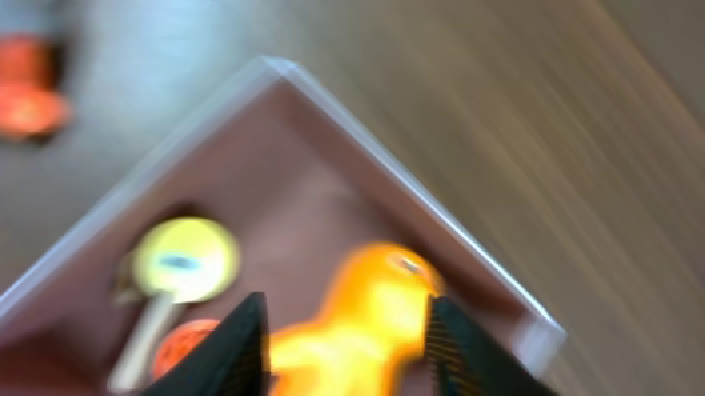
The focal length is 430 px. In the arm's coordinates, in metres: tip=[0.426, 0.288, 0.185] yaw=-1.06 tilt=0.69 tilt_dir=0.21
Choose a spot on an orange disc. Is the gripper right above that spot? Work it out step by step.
Orange disc: at (168, 350)
Where the gripper would land: (289, 274)
Gap right in the picture ≈ -0.067 m
Gap up in the picture ≈ -0.040 m
Picture right, in the arm's axes = (cos(yaw), sin(yaw)) = (cos(-1.06), sin(-1.06)) = (0.489, -0.872)
Picture up, in the arm's axes = (-sin(yaw), cos(yaw)) = (0.872, 0.489)
Move = gap right × picture right + gap up × picture up = -0.067 × (0.489, -0.872) + (-0.040) × (0.872, 0.489) = (-0.068, 0.039) m
Target = tip + move = (0.426, 0.288) + (-0.068, 0.039) = (0.358, 0.327) m
Distance to move = √((-0.068)² + 0.039²) = 0.078 m
Lined up (within 0.02 m)? 0.078 ≥ 0.02, so no
